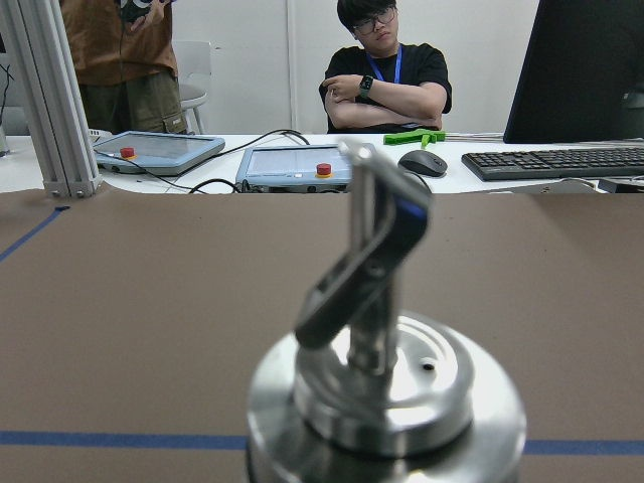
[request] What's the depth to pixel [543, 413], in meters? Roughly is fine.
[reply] 0.30 meters
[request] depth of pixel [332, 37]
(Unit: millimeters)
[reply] 2318 millimeters
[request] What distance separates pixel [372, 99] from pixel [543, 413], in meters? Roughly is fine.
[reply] 1.32 meters
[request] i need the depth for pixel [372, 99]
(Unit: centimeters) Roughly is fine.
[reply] 150 centimeters
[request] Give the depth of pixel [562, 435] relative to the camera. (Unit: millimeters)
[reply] 284 millimeters
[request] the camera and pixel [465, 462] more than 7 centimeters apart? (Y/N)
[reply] Y
